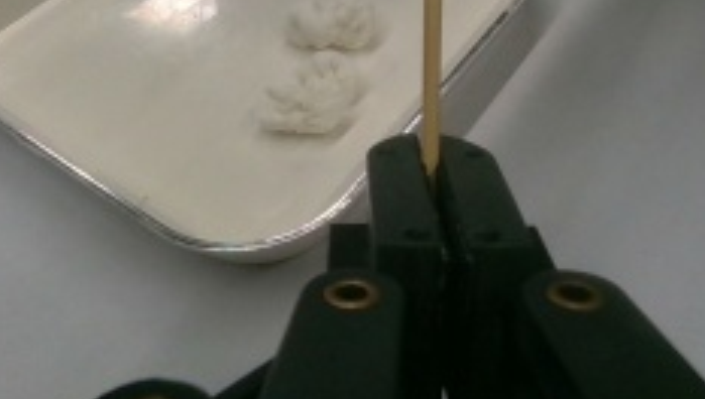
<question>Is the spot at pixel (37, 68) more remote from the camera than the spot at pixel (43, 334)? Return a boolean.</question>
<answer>True</answer>
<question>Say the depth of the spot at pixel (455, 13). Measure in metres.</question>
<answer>Approximately 0.20 meters.</answer>
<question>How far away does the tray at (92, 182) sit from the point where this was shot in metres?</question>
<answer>Approximately 0.15 meters.</answer>
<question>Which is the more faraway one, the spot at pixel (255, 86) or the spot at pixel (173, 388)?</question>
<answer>The spot at pixel (255, 86).</answer>
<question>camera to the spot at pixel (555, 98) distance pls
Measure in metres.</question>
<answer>Approximately 0.18 meters.</answer>
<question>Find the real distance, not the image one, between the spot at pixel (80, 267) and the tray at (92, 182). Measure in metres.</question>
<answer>Approximately 0.02 meters.</answer>
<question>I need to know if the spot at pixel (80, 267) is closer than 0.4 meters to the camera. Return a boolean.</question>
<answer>True</answer>
